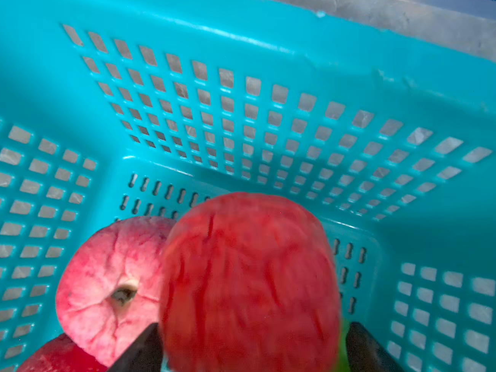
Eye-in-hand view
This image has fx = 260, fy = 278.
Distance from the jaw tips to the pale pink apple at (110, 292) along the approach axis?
0.017 meters.

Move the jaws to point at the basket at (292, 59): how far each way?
Right: 0.011 meters, up: 0.087 meters.

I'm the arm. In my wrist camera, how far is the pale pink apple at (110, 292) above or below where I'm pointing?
Up: 0.003 meters.

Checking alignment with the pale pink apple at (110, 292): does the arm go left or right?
Left.

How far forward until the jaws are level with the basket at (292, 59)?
0.028 meters.

